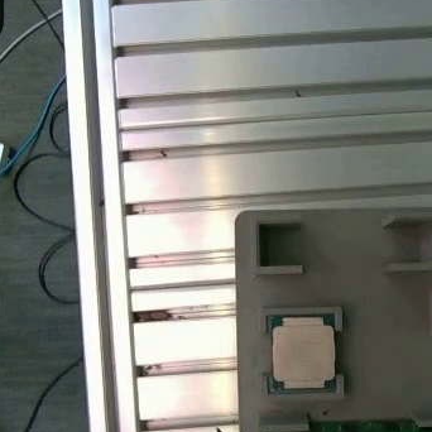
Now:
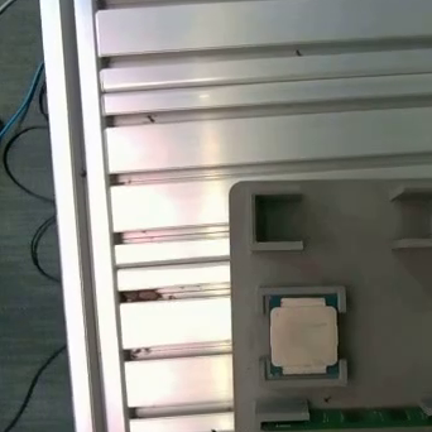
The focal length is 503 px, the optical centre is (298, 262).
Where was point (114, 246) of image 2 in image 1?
[129, 270]
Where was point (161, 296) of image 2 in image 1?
[171, 316]
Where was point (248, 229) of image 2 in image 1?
[252, 254]
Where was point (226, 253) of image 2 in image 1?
[232, 276]
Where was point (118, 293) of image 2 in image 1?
[132, 313]
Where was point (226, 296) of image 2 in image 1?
[232, 316]
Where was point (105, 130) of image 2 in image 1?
[122, 164]
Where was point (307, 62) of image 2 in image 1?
[306, 102]
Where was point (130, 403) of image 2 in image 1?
[142, 416]
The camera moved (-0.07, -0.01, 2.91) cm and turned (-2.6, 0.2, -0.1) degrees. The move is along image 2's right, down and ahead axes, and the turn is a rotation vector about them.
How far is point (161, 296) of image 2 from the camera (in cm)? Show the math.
Same point in image 1: (171, 316)
Lens distortion: small
Corrected for the turn = (171, 316) rotated by (2.6, -0.2, 0.1) degrees = (170, 293)
Disparity in x = 170 - 161 = 9 px, too small to triangulate
Estimated depth: about 34.2 cm
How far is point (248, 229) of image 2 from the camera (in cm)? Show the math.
Same point in image 1: (252, 254)
Lens distortion: small
Corrected for the turn = (252, 254) rotated by (2.6, -0.2, 0.1) degrees = (250, 231)
Disparity in x = 250 - 248 = 2 px, too small to triangulate
Estimated depth: about 29.6 cm
